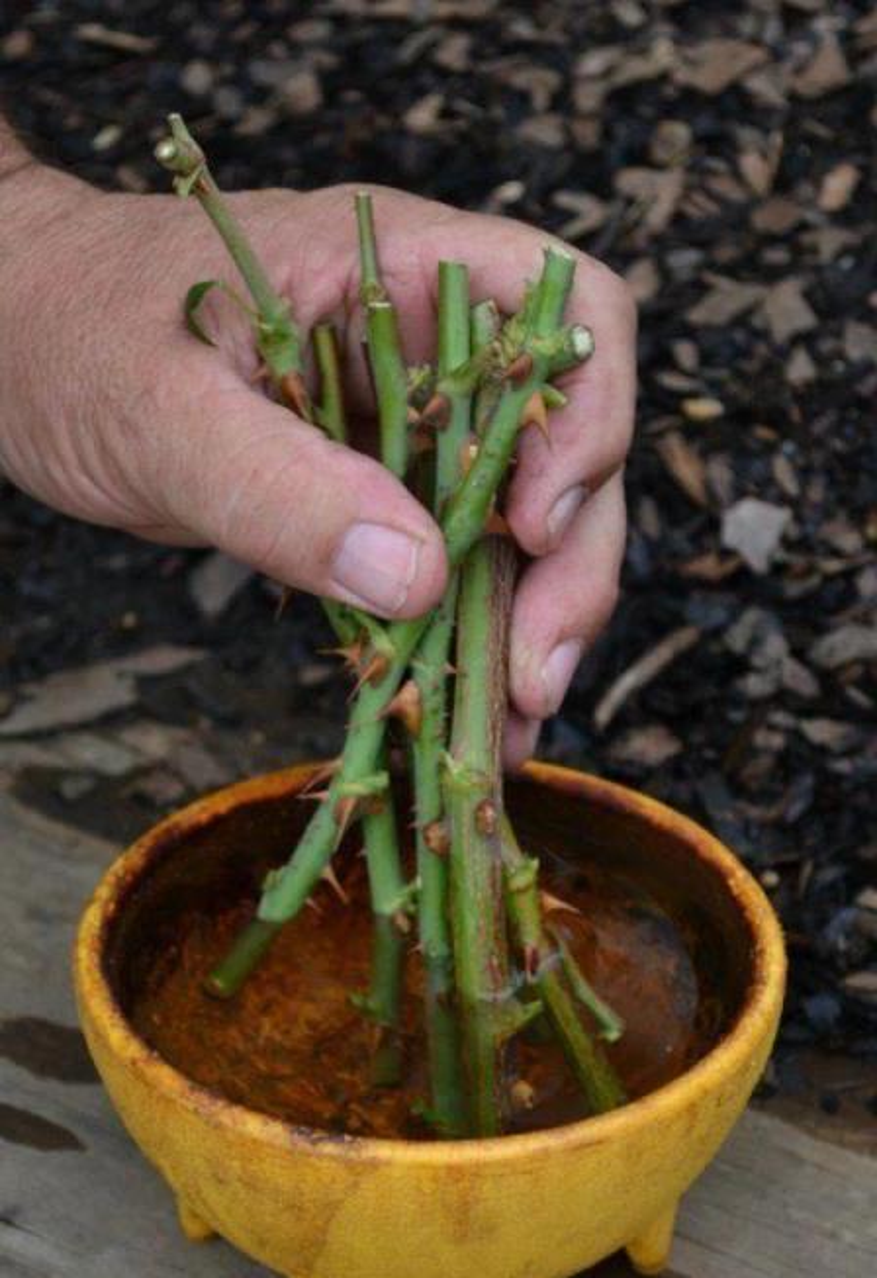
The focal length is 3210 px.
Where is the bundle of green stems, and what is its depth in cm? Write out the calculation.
Location: (431, 687)
Endpoints: (361, 194), (478, 1134)
Apparent span = √((478 - 361)² + (1134 - 194)²) = 947 px
Real span ≈ 19.9 cm
Depth = focal length · real span / apparent span = 3210 · 19.9 / 947 = 67.5 cm
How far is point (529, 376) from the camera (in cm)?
65.3
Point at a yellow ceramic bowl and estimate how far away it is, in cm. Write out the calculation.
Location: (439, 1181)
Endpoints: (116, 1098), (768, 1051)
Apparent span = √((768 - 116)² + (1098 - 1051)²) = 654 px
Real span ≈ 13.2 cm
Depth = focal length · real span / apparent span = 3210 · 13.2 / 654 = 64.8 cm
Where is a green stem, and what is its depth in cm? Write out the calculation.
Location: (437, 744)
Endpoints: (437, 1126), (449, 263)
Apparent span = √((449 - 437)² + (1126 - 263)²) = 863 px
Real span ≈ 18.3 cm
Depth = focal length · real span / apparent span = 3210 · 18.3 / 863 = 68.1 cm
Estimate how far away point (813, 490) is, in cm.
94.3
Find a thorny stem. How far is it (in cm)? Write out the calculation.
Location: (386, 819)
Endpoints: (363, 192), (386, 1085)
Apparent span = √((386 - 363)² + (1085 - 192)²) = 893 px
Real span ≈ 19.1 cm
Depth = focal length · real span / apparent span = 3210 · 19.1 / 893 = 68.7 cm
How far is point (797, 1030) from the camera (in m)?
0.80
